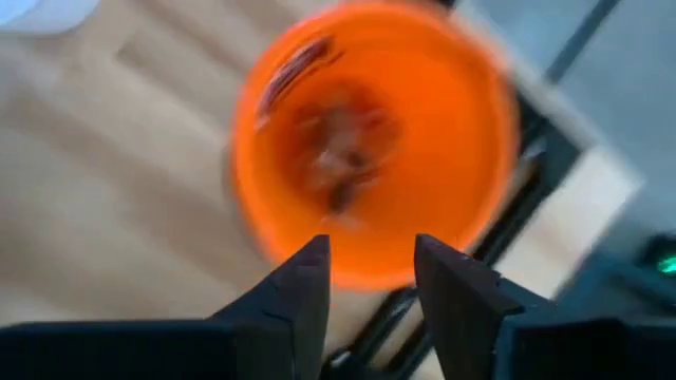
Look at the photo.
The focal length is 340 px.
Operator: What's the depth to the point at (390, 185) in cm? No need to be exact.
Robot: 31
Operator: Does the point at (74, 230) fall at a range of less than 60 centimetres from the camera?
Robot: Yes
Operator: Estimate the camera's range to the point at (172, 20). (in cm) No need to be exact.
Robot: 28
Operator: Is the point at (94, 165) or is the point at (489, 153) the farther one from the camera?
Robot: point at (94, 165)
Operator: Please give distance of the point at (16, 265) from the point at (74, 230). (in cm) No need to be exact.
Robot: 5
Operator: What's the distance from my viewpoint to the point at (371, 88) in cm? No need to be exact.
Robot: 29
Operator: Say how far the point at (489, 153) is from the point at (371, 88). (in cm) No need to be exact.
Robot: 12
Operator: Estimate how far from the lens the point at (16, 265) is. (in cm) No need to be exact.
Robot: 29
